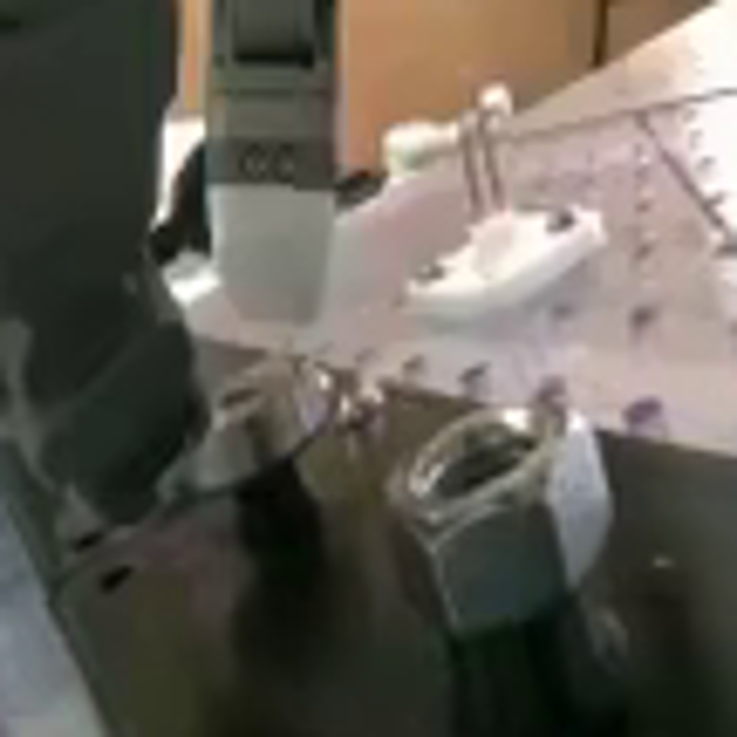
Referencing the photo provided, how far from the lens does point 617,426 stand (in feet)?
0.471

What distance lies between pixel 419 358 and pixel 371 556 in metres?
0.088

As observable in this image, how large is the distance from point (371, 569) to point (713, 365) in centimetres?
6.2

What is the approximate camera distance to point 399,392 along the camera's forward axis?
0.176m

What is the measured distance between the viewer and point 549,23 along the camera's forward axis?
3210 mm

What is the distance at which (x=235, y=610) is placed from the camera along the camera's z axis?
0.430ft

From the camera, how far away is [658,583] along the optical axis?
3.75 inches

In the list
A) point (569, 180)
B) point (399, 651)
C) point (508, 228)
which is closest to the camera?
point (399, 651)

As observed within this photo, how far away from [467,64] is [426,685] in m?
3.063

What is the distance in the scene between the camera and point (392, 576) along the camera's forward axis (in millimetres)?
120

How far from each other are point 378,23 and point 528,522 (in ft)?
9.532

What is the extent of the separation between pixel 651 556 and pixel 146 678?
0.066 metres

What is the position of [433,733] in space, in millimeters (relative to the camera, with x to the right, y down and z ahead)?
(6, 26, 91)

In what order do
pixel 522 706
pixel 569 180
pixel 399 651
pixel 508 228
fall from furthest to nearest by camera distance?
pixel 569 180
pixel 508 228
pixel 399 651
pixel 522 706

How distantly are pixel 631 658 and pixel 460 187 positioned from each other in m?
0.310

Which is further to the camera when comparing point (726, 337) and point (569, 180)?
point (569, 180)

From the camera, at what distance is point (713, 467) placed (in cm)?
10.8

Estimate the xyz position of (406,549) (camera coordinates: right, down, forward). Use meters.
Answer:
(0.003, 0.012, 0.085)

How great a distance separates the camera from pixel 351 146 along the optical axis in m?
2.843

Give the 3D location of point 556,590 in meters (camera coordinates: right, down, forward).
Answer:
(0.016, 0.014, 0.080)

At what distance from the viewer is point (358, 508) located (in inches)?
5.57

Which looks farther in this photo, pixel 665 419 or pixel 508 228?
pixel 508 228

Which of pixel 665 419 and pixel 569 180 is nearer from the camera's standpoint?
pixel 665 419
